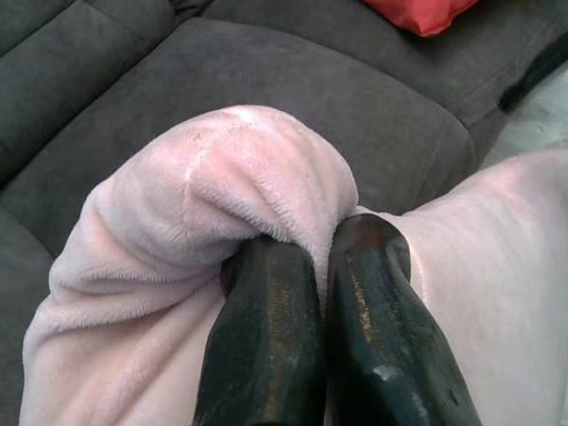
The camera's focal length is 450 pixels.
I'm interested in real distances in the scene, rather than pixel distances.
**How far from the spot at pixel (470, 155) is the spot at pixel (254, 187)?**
622 millimetres or so.

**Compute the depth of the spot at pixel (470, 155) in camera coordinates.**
Estimated at 634 millimetres.

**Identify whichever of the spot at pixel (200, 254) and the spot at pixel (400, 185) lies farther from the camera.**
The farther one is the spot at pixel (400, 185).

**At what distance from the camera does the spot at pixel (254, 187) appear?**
About 80 millimetres.

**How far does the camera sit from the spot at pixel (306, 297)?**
Looks like 68 millimetres.

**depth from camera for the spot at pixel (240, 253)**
About 85 millimetres from the camera.

